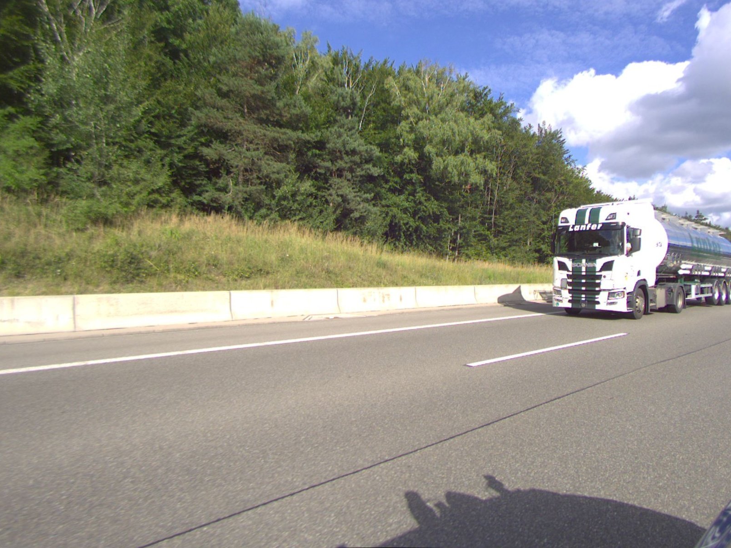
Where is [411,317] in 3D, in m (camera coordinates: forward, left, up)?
(13.93, -1.43, -1.28)

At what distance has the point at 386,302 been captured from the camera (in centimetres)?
1583

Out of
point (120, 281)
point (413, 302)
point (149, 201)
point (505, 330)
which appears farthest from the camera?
point (149, 201)

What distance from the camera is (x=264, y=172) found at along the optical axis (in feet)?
83.5

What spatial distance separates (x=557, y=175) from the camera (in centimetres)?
5926

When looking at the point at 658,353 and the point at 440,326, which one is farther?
the point at 440,326

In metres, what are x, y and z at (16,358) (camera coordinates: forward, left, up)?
(7.55, 5.57, -1.30)

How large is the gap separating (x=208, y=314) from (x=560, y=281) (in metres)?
11.2

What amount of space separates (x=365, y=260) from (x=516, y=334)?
11.8 metres

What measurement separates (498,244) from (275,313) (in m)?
40.1

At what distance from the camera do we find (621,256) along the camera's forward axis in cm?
1352

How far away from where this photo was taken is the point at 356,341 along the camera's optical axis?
366 inches

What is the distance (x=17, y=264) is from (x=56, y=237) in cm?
174

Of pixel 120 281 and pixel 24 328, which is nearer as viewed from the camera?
pixel 24 328

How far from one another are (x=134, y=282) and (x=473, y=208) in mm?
38712

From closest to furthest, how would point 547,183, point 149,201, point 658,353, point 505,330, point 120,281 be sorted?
1. point 658,353
2. point 505,330
3. point 120,281
4. point 149,201
5. point 547,183

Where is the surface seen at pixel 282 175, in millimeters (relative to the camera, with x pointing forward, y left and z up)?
(25735, 4664, 5374)

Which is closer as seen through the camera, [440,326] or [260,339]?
[260,339]

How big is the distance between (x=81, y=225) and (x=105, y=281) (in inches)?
92.8

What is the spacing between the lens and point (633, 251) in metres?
13.7

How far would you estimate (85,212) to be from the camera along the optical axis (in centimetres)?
1543

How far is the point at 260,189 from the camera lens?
88.4ft

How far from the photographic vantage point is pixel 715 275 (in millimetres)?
20240
